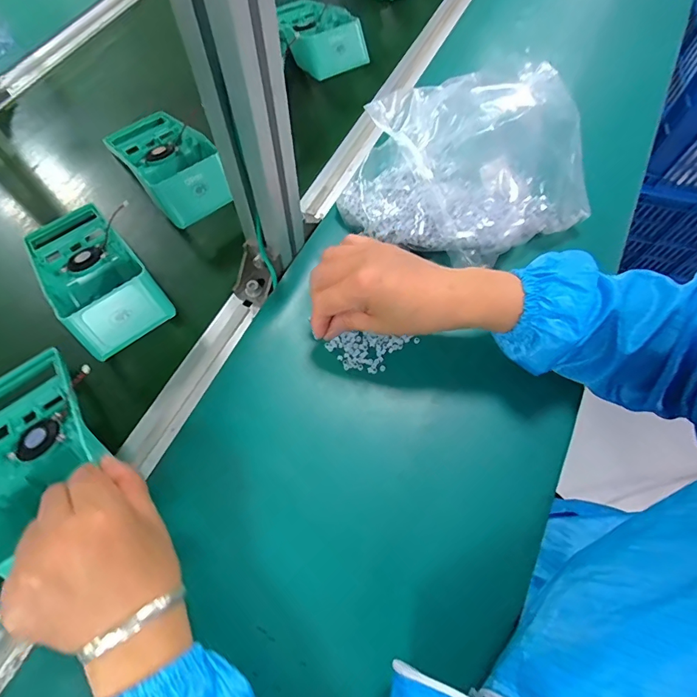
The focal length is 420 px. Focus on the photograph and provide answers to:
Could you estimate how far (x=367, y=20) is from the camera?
24.07 inches

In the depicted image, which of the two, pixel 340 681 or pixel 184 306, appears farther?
pixel 184 306

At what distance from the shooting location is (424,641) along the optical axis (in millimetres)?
304

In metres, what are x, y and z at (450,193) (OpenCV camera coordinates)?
(0.101, -0.153, 0.413)

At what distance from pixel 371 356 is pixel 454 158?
219 millimetres

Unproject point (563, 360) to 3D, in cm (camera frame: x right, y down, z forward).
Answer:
(18.0, 1.0, 35.2)

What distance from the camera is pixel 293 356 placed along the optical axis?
15.25 inches

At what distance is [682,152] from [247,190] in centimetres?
99.6

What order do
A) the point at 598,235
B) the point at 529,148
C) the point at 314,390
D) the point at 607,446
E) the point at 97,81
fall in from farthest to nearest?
the point at 598,235 → the point at 607,446 → the point at 97,81 → the point at 529,148 → the point at 314,390

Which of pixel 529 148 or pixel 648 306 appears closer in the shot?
pixel 648 306

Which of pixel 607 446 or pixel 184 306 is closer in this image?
pixel 184 306

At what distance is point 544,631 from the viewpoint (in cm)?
21.7

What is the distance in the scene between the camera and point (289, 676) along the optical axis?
281mm

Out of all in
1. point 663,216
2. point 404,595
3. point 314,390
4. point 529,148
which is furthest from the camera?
point 663,216

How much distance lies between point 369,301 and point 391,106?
0.233 meters

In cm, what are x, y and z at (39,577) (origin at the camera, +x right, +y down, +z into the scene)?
(-16.2, 12.0, 22.0)

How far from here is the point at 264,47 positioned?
245 mm

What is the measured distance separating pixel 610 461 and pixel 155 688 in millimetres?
797

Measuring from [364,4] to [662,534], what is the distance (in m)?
0.746

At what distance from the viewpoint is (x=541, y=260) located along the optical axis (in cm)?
33.9

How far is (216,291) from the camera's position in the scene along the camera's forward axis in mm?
420

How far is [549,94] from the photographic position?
370 millimetres

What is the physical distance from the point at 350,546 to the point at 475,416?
0.508 feet
